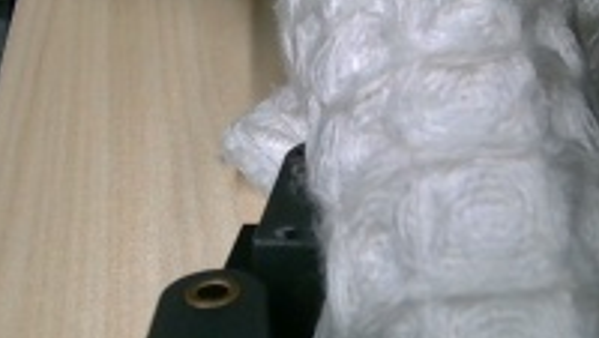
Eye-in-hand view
Of the white knitted cloth seen at [462, 231] and the point at [211, 231], the shallower in depth is the white knitted cloth seen at [462, 231].
The z-distance from the camera to the point at [280, 64] is 17 cm.
Taking depth into account, the point at [205, 76] and the white knitted cloth seen at [462, 231] are 12 cm apart.
Looking through the camera, the point at [384, 315] is about 6 cm away.
